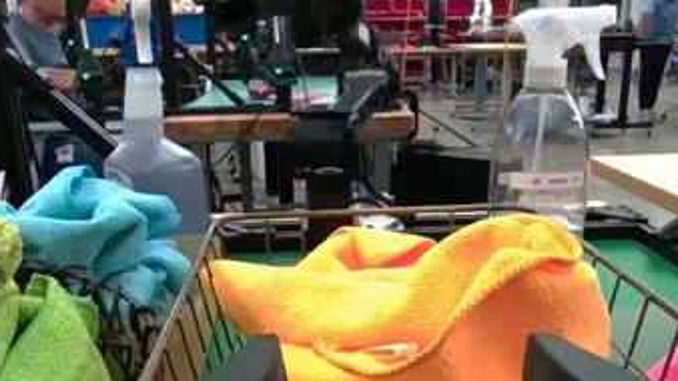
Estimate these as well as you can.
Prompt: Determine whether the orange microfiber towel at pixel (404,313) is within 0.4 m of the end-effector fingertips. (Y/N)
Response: Y

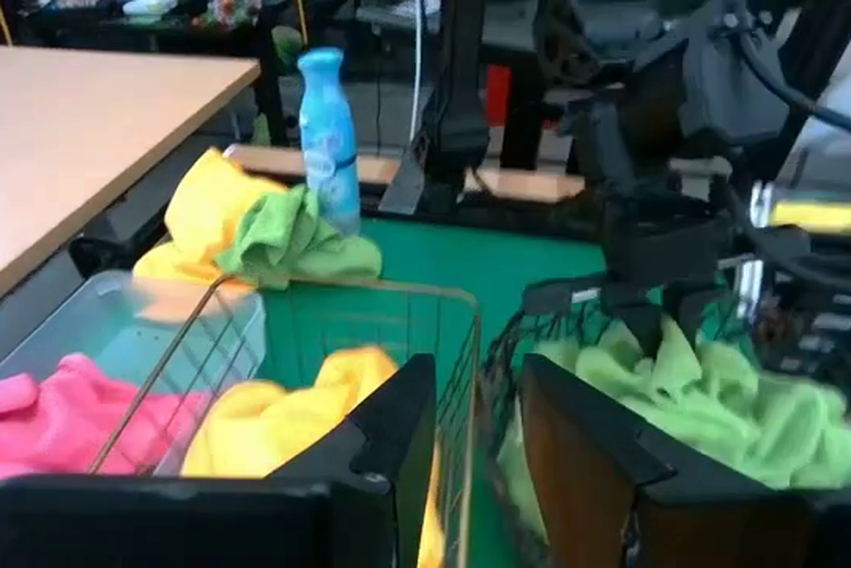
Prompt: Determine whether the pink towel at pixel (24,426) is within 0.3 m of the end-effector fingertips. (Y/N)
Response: N

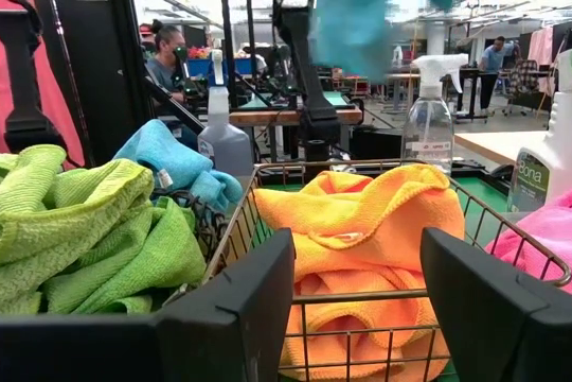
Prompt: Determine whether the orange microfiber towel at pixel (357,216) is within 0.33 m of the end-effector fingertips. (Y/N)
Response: Y

